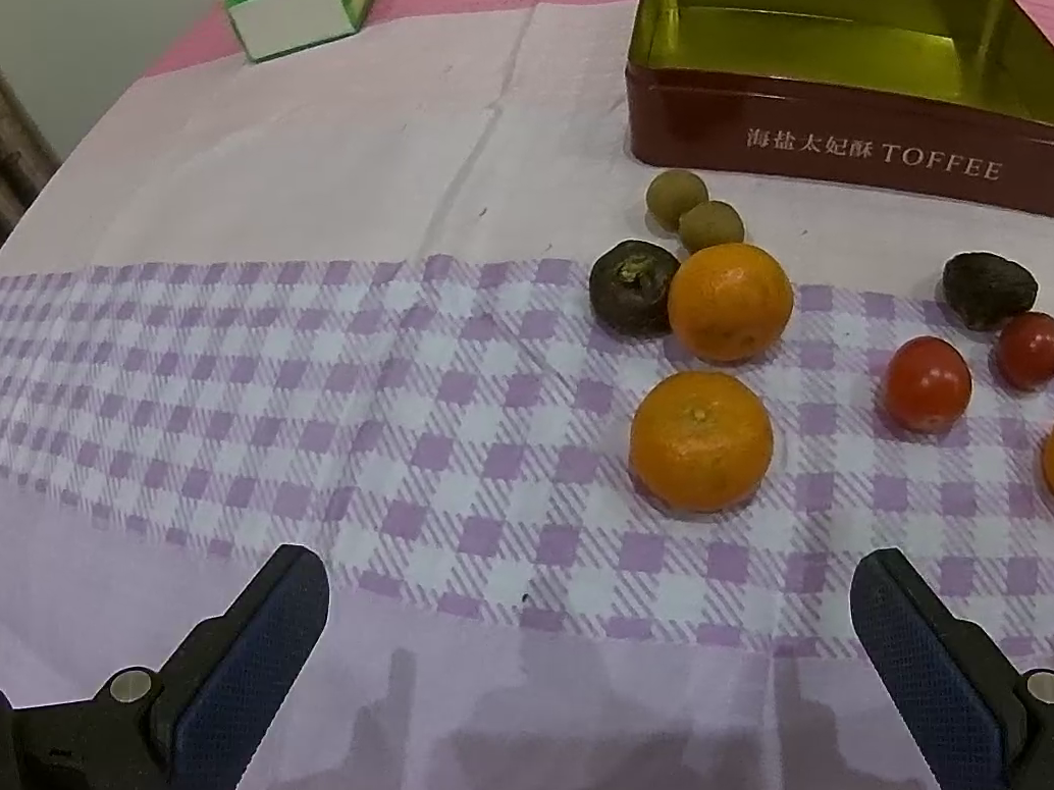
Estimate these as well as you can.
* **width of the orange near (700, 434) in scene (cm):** 4.4
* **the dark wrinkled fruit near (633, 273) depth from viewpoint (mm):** 225
